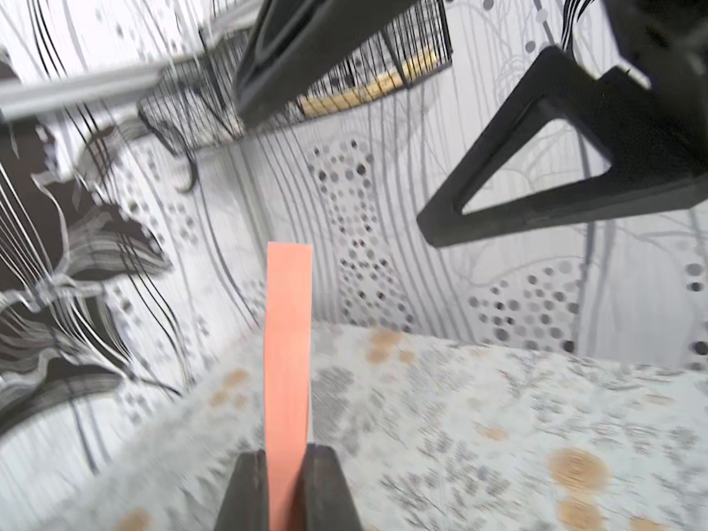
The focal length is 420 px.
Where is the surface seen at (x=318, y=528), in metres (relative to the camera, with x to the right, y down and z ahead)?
(-0.007, 0.040, 0.072)

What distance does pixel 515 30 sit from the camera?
0.45m

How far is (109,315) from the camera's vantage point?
1.718ft

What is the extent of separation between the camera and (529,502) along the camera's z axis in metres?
0.39

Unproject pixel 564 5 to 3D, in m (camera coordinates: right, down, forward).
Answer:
(0.195, -0.234, 0.425)

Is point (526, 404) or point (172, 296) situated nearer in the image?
point (526, 404)

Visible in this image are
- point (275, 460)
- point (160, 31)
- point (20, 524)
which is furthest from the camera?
point (160, 31)

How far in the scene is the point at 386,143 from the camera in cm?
57.7

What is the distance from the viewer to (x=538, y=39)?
44.6 cm

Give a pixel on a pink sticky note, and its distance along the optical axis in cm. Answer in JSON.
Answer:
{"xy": [287, 344], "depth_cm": 9.6}

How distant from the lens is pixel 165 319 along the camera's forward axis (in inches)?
23.44

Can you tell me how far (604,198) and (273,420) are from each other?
11.0 centimetres

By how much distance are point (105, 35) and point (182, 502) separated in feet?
1.82

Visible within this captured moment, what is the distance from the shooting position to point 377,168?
0.60 metres

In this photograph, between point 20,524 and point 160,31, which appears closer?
point 20,524

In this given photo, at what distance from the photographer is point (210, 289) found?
665 mm

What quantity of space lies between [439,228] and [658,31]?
0.09m

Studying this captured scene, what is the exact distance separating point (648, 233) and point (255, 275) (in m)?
0.55
